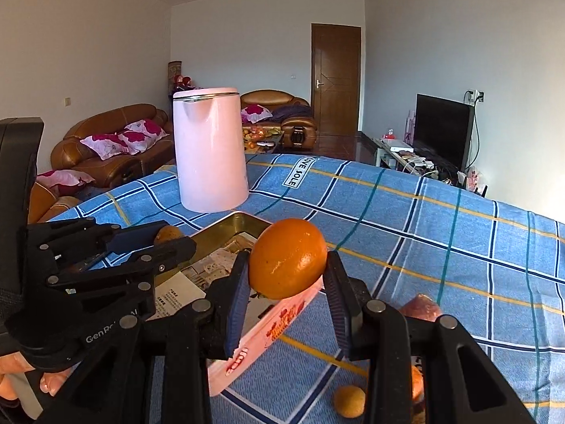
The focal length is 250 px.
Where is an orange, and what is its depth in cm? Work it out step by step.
Location: (288, 255)
Endpoints: (260, 293), (314, 225)
Span in pixels = √((314 - 260)² + (293 - 225)²) = 87 px
Real span ≈ 4.0 cm
Depth = focal length × real span / span in pixels = 250 × 4.0 / 87 = 11.5 cm
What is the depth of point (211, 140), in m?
0.386
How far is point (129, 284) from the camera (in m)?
0.103
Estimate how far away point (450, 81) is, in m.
1.508
